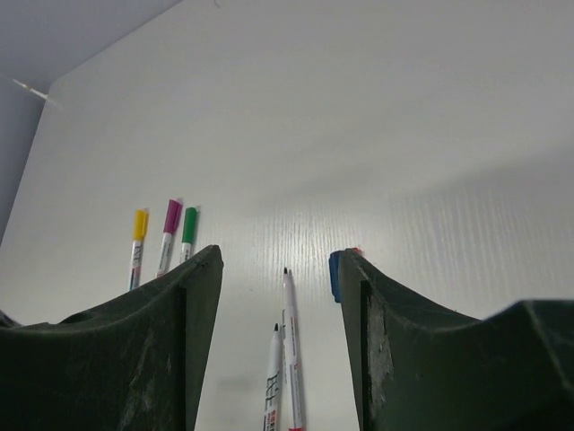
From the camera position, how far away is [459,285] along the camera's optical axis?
250mm

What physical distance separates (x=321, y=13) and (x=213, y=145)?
0.201 m

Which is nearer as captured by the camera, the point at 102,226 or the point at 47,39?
the point at 102,226

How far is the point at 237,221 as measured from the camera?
37.3cm

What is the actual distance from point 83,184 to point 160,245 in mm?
241

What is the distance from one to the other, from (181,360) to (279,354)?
0.711 ft

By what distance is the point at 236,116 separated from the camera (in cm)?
42.8

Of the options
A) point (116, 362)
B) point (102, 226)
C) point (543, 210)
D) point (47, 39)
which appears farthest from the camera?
point (47, 39)

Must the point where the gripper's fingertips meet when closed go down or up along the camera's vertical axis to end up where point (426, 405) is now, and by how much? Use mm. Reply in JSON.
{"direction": "down", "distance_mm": 16}

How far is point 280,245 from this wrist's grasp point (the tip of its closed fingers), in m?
0.187

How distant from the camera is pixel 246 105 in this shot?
426 millimetres

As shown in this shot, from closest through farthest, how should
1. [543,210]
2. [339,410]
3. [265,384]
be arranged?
[543,210]
[339,410]
[265,384]

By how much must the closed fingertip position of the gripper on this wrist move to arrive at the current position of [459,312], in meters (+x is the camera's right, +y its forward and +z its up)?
(0.119, 0.095, -0.052)

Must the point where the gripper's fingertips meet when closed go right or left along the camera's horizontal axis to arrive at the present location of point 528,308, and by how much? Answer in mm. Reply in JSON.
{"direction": "right", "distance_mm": 27}

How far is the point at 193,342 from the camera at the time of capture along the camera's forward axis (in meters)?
0.109

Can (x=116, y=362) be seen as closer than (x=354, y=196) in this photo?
Yes

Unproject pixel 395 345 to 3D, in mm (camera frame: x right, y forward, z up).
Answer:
(20, 68, -26)

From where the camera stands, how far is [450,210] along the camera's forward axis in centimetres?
26.9

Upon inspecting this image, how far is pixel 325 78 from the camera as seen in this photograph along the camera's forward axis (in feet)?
1.235

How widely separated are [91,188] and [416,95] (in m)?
0.488

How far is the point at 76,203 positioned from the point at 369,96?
18.78 inches

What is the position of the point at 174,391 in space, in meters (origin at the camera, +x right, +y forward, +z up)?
(-0.032, 0.093, -0.047)

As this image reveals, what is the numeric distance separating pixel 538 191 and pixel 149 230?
1.327ft

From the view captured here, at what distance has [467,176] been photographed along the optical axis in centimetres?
27.1

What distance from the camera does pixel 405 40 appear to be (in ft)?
1.117

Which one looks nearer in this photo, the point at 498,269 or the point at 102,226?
the point at 498,269

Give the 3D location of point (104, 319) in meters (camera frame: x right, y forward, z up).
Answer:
(-0.041, 0.075, -0.023)
